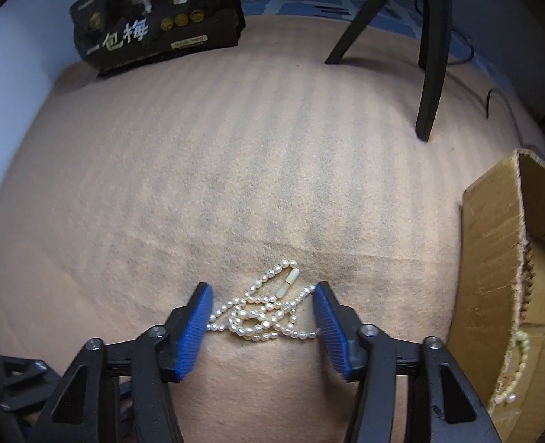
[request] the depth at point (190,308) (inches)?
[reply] 4 in
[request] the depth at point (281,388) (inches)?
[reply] 4 in
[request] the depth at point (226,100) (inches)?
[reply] 7 in
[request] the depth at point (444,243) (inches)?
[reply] 4 in
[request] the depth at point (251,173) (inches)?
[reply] 5 in
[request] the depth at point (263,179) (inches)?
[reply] 5 in
